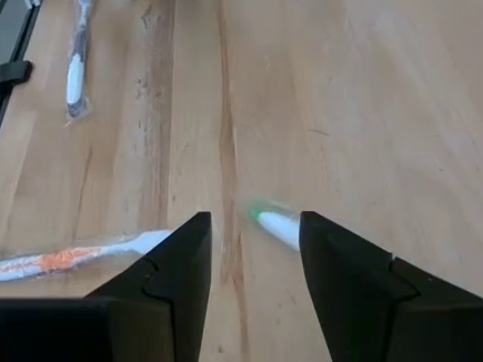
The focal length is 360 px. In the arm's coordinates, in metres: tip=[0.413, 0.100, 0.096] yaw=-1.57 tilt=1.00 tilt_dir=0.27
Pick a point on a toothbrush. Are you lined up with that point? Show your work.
Toothbrush: pixel (34, 265)
Spot straight below the gripper: (308, 293)
Offset right in the picture: about -0.181 m
Offset up in the picture: about 0.030 m
Picture right, in the arm's axes = (cos(yaw), sin(yaw)) = (cos(-1.57), sin(-1.57)) = (0.001, -1.000)
Picture up, in the arm's axes = (-sin(yaw), cos(yaw)) = (1.000, 0.001)
Move = offset right * picture right + offset up * picture up = -0.181 * (0.001, -1.000) + 0.030 * (1.000, 0.001) = (0.030, 0.181) m
Goal = tip + move = (0.413, 0.100) + (0.030, 0.181) = (0.443, 0.281) m
Distance to move = sqrt(0.030^2 + 0.181^2) = 0.183 m
Lined up (within 0.02 m)? 0.183 >= 0.02, so no
